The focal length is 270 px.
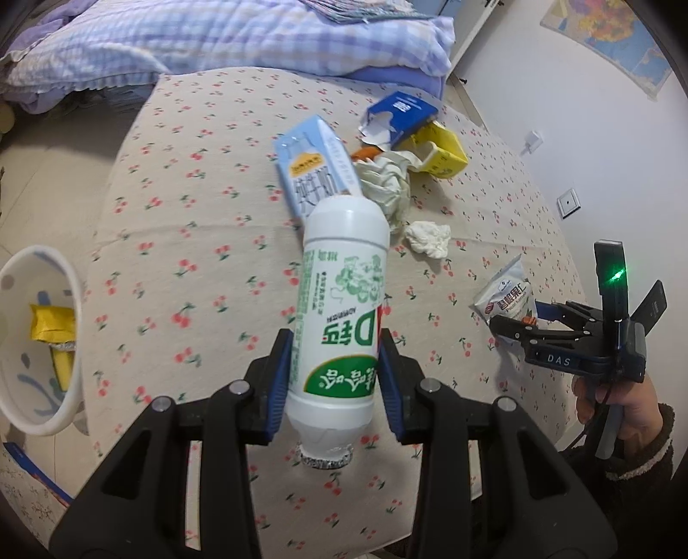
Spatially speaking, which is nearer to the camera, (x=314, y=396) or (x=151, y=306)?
(x=314, y=396)

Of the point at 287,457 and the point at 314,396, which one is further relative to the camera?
the point at 287,457

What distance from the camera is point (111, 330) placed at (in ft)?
0.458

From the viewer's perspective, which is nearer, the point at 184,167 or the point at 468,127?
the point at 184,167

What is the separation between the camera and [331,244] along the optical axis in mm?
97

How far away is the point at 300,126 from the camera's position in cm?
20.8

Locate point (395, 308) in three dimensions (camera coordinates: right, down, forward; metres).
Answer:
(0.050, 0.031, 0.210)

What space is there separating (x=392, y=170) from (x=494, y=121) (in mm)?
1508

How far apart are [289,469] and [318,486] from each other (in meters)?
0.025

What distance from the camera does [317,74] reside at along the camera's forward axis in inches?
13.41

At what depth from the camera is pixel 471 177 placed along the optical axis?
0.346 metres

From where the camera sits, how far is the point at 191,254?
179 mm

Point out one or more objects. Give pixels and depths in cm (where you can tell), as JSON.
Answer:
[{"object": "table", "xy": [180, 206], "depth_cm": 19.1}, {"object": "bin", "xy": [40, 344]}, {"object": "bottle", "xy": [339, 317], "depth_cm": 9.2}]

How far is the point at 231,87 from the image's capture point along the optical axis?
0.278 m

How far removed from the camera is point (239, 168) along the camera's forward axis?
223 millimetres

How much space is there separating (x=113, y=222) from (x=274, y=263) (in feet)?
0.519

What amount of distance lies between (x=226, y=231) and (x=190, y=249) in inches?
1.26

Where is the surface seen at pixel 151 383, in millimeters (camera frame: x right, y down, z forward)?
(-121, 75, 133)
